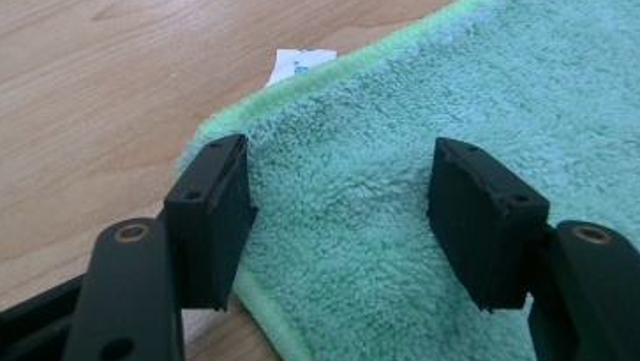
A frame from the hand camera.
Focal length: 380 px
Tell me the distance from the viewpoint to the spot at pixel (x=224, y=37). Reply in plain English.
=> The spot at pixel (x=224, y=37) sits 12.9cm from the camera.
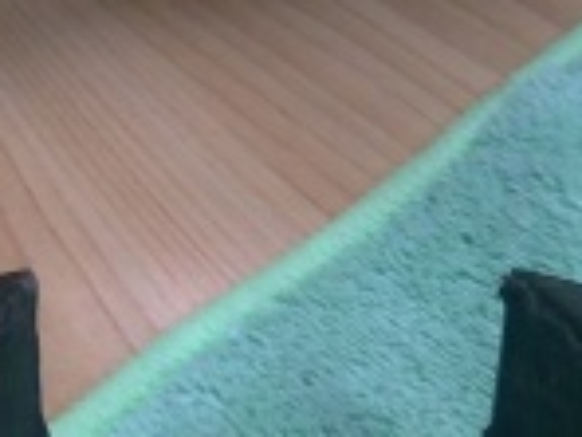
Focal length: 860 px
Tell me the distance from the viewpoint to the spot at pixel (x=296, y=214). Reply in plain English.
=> The spot at pixel (x=296, y=214) sits 16.5cm from the camera.
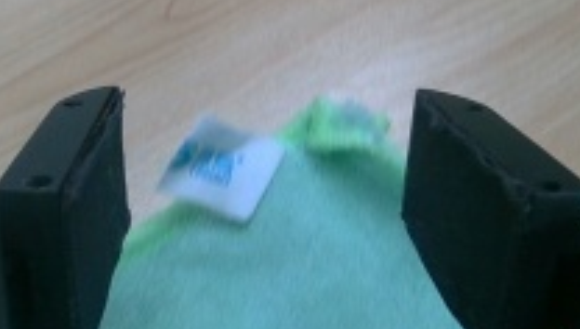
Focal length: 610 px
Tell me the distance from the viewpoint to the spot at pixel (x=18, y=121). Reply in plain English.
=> The spot at pixel (x=18, y=121) sits 16.1cm from the camera.
